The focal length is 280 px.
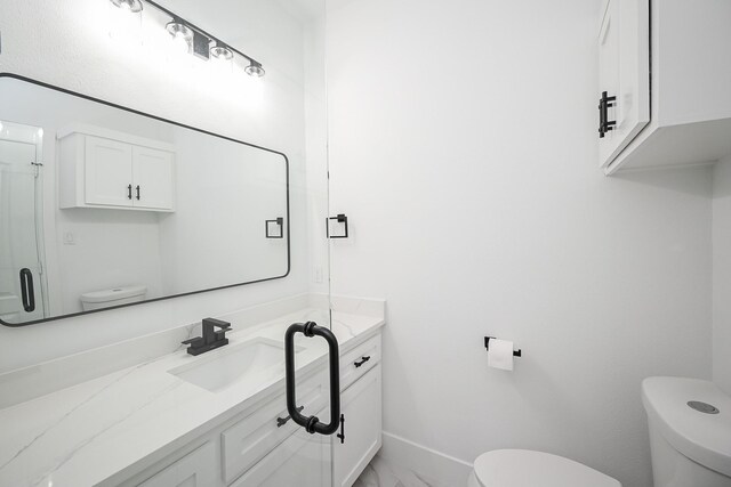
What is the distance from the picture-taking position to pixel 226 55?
1086mm

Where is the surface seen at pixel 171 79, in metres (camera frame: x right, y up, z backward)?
(-0.79, 0.67, -1.16)

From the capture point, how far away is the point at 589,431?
1.26m

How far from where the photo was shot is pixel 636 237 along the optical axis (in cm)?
117

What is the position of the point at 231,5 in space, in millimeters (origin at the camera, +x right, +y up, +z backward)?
(-490, 871, -1036)

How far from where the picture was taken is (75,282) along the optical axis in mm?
936

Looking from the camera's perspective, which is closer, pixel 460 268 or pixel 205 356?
pixel 205 356

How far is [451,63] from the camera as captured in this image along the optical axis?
1.51 metres

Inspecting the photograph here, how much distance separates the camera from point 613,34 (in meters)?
0.95

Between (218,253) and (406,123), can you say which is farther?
(406,123)

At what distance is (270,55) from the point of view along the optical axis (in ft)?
3.76

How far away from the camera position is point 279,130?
1.21 meters

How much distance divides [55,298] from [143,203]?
0.39 m

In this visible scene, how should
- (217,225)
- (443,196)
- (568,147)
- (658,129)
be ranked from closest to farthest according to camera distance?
(658,129) < (217,225) < (568,147) < (443,196)

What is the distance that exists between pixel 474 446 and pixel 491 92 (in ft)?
6.00

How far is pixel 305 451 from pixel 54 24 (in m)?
1.64

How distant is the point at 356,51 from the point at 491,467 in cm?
225

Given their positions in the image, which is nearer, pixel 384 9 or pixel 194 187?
pixel 194 187

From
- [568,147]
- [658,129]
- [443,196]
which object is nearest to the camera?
[658,129]

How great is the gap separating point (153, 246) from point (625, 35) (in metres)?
1.67

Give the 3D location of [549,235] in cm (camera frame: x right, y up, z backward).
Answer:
(86, 4, -132)

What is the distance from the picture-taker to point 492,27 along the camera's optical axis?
1401 millimetres

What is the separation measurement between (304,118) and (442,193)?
0.82 m
